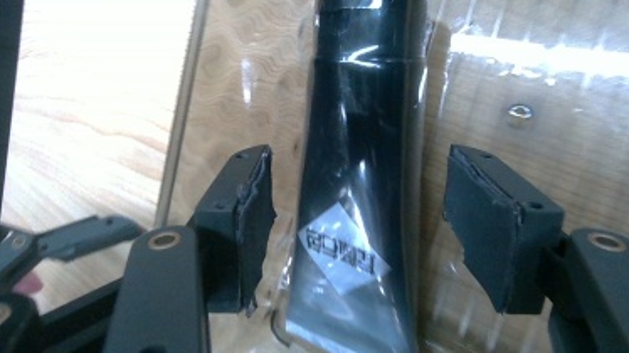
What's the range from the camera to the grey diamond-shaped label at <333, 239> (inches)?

roughly 5.2 in

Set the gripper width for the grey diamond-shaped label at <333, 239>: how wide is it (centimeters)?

roughly 2.8 cm

